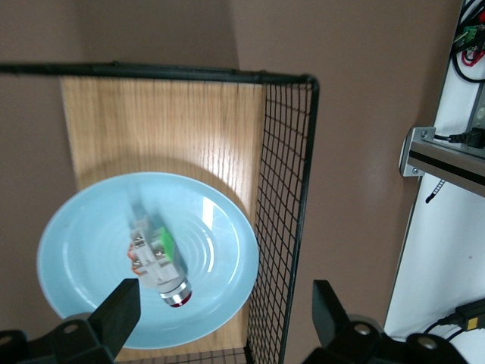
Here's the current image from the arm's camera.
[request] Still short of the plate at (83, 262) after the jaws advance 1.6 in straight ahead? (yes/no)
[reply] Yes.
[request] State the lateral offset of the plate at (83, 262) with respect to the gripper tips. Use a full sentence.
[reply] Compared with the fingertips, the plate at (83, 262) sits off to the side by 13.3 cm left.
